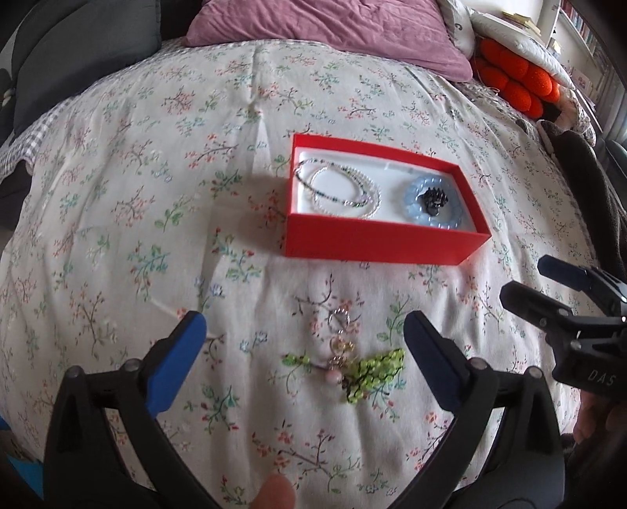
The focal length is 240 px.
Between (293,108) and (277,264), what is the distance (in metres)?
0.220

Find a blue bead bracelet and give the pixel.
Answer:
[415,202]

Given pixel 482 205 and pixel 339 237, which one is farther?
pixel 482 205

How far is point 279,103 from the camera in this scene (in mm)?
282

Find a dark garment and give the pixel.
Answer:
(588, 176)

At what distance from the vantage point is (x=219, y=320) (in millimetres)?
160

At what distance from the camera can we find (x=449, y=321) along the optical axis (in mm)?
179

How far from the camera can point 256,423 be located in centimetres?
13.0

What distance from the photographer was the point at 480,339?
17.0 cm

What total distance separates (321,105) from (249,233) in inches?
8.66

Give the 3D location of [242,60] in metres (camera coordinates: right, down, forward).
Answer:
(-0.101, -0.312, 0.306)

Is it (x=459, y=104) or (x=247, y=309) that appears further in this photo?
(x=459, y=104)

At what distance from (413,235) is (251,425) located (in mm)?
179

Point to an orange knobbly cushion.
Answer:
(517, 84)

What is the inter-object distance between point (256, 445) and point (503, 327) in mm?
252

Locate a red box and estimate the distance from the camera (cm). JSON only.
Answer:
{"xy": [376, 237], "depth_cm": 16.8}

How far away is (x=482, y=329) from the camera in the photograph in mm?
174

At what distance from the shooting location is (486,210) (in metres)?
0.251

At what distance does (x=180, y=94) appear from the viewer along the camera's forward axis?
27.6cm

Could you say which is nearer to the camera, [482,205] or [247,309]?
[247,309]

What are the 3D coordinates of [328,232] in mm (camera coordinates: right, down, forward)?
(17, -10, 165)
